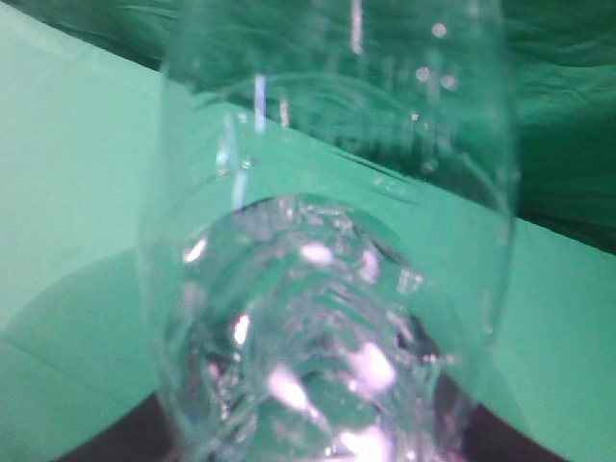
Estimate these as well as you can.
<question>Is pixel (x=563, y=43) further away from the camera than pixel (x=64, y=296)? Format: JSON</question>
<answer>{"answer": true}</answer>
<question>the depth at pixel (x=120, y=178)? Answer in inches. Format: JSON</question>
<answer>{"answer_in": 18}</answer>
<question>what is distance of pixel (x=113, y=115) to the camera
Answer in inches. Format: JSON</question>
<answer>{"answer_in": 21}</answer>
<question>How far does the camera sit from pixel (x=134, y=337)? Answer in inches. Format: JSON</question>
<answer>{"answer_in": 13}</answer>
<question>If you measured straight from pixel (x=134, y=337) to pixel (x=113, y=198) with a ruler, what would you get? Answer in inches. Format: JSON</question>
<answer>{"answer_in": 6}</answer>
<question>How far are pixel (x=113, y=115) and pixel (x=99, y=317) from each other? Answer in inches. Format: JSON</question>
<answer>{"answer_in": 11}</answer>
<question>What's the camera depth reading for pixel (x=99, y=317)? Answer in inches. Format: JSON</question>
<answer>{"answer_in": 13}</answer>
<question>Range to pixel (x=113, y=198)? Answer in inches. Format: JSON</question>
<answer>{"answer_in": 17}</answer>
